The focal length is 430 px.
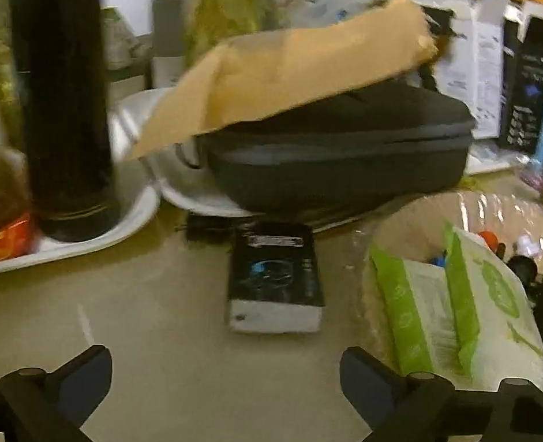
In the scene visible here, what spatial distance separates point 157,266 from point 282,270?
0.263 feet

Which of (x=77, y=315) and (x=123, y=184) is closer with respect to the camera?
(x=77, y=315)

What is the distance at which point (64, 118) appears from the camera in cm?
22.3

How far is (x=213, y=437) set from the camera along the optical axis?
164 millimetres

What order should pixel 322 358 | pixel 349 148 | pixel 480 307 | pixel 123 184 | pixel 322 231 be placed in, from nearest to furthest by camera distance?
pixel 480 307, pixel 322 358, pixel 349 148, pixel 322 231, pixel 123 184

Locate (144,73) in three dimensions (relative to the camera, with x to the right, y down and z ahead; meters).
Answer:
(-0.196, -0.235, 0.637)

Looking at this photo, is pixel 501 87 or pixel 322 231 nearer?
pixel 322 231

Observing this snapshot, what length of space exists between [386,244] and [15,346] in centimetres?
21.0

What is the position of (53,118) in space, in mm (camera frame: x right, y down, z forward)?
(-123, -60, 221)

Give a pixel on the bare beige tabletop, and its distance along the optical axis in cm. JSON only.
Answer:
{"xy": [176, 385], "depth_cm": 18.4}

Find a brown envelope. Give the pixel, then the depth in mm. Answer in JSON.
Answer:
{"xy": [292, 73], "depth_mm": 241}

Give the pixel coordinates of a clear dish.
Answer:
(419,217)

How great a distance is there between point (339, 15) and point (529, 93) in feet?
0.716

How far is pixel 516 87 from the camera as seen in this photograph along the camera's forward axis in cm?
38.8

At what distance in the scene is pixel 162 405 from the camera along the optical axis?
6.86 inches

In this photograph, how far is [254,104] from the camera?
0.753ft

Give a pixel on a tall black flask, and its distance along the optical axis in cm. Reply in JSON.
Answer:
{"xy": [61, 90], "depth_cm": 21.4}

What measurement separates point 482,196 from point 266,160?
6.53 inches

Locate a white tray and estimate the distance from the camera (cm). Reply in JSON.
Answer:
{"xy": [96, 246], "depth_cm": 23.9}

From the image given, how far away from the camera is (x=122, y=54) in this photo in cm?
61.0

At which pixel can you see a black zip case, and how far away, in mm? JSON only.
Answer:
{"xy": [344, 153], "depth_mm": 250}

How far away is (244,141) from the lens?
9.64 inches

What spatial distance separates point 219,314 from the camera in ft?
0.733
